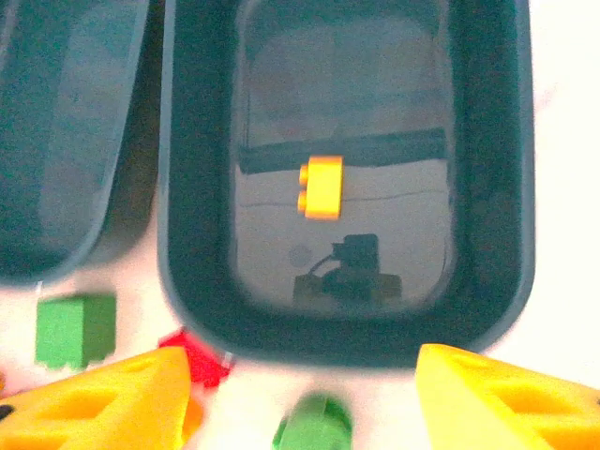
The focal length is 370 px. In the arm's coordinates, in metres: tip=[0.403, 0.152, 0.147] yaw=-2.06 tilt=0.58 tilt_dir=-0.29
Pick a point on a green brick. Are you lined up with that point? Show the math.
Green brick: pixel (76, 328)
Spot straight below the gripper: (328, 309)
Gap right in the picture ≈ -0.148 m
Gap up in the picture ≈ -0.010 m
Picture right, in the arm's axes = (cos(yaw), sin(yaw)) = (cos(-2.06), sin(-2.06)) = (-0.470, -0.883)
Picture up, in the arm's axes = (-sin(yaw), cos(yaw)) = (0.883, -0.470)
Move = gap right × picture right + gap up × picture up = -0.148 × (-0.470, -0.883) + (-0.010) × (0.883, -0.470) = (0.061, 0.135) m
Goal = tip + move = (0.403, 0.152) + (0.061, 0.135) = (0.464, 0.287) m
Distance to move = √(0.061² + 0.135²) = 0.148 m
Lined up (within 0.02 m)? 0.148 ≥ 0.02, so no
